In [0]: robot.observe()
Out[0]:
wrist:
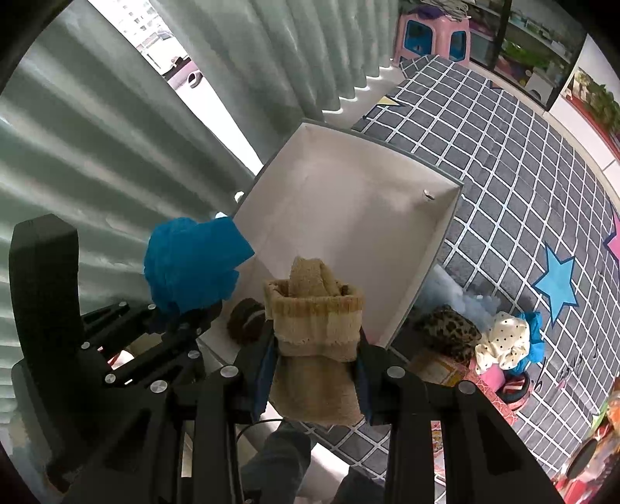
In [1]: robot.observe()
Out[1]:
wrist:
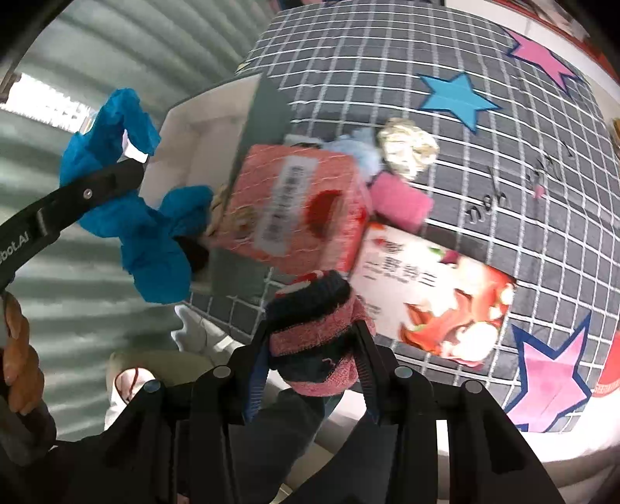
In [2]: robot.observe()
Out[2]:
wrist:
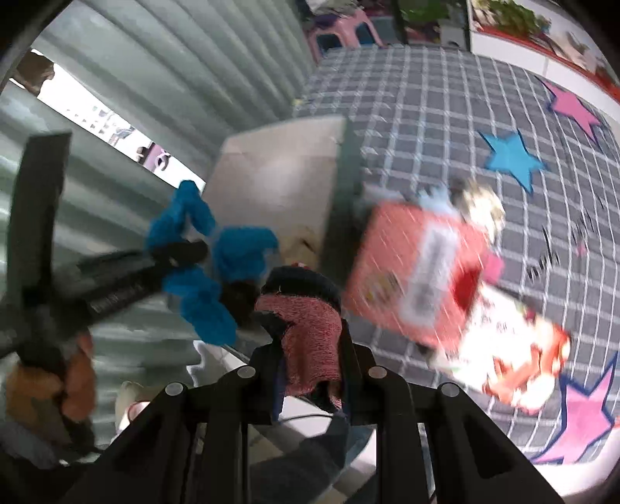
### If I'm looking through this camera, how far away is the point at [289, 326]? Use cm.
9.9 cm

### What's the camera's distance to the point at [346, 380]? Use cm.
7.6 cm

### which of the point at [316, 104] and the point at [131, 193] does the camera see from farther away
the point at [131, 193]

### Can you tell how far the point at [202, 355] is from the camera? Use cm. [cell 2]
103.2 cm

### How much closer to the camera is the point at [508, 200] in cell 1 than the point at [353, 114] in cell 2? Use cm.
16.3 cm

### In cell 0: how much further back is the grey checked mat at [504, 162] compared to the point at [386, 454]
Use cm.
4.0 cm

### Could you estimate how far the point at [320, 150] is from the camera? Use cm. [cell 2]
26.7 cm

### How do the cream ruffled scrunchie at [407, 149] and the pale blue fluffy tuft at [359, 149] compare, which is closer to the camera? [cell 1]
the cream ruffled scrunchie

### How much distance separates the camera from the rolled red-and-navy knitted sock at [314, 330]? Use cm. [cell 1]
9.4 cm

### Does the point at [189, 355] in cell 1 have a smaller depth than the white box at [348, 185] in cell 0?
no

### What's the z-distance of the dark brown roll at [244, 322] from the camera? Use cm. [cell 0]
26.7 cm

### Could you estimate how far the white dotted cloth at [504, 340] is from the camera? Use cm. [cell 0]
18.0 cm

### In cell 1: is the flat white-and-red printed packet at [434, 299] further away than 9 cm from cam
yes

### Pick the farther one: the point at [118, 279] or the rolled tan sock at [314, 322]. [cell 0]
the point at [118, 279]

